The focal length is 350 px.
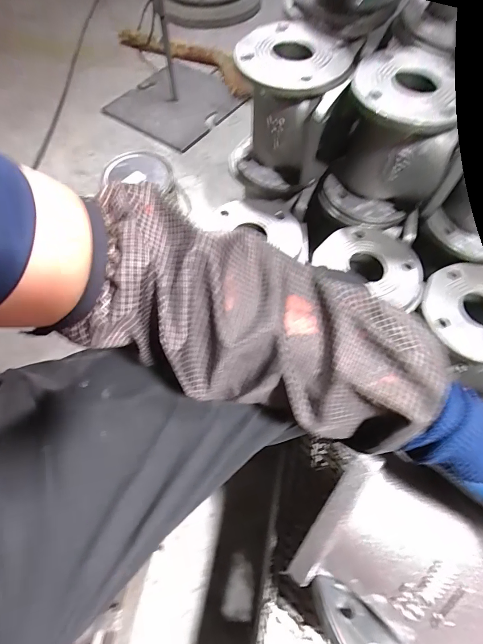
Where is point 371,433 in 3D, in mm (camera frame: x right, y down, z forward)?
(82, 71, 219)

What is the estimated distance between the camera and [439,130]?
0.472 meters

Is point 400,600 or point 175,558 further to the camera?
point 175,558

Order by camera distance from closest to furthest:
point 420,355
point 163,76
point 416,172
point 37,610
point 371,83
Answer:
point 420,355 < point 37,610 < point 371,83 < point 416,172 < point 163,76

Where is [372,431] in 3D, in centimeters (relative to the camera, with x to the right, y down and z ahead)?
(8.2, 6.9, 21.8)

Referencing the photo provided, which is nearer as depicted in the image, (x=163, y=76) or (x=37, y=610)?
(x=37, y=610)

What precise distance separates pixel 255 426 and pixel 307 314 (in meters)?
0.110

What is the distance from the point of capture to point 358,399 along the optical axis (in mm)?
205

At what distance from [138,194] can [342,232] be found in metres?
0.482

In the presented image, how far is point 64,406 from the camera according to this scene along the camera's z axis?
0.288 m

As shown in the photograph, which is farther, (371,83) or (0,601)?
(371,83)

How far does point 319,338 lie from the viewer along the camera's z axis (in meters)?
0.214

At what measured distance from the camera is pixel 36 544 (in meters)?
0.246

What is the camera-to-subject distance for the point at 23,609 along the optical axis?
238 millimetres

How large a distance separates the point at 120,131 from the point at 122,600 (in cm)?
112.8

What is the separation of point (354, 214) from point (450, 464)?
0.519 m

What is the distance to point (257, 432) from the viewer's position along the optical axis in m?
0.283

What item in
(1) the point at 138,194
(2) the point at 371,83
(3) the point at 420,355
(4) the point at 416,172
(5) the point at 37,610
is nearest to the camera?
(3) the point at 420,355

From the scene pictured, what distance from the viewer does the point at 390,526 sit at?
0.295 m

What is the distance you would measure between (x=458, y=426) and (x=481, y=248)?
52.1 centimetres

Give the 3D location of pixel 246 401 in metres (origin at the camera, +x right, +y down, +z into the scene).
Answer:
(0.004, 0.058, 0.253)

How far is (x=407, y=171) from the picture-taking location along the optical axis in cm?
54.0

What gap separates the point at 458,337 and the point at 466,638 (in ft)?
1.298
